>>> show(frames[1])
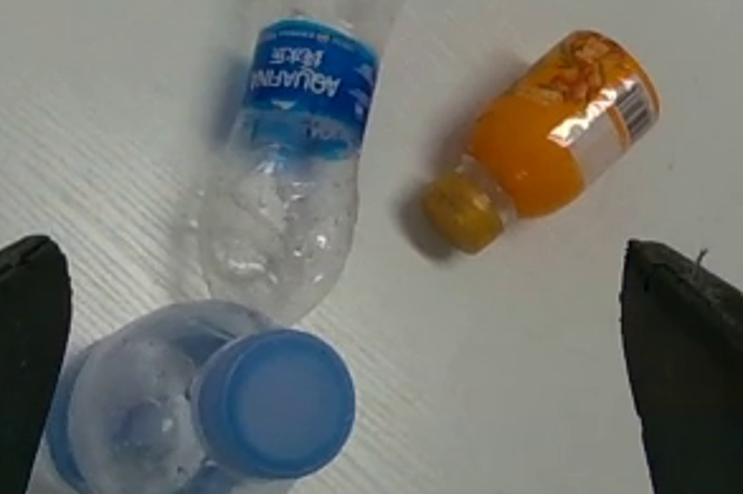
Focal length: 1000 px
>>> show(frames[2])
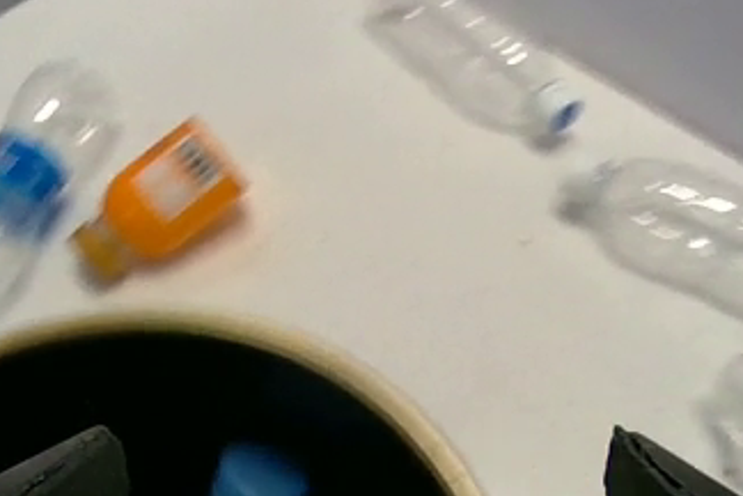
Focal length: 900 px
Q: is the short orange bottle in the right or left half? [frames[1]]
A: right
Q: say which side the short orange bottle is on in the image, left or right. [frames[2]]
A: left
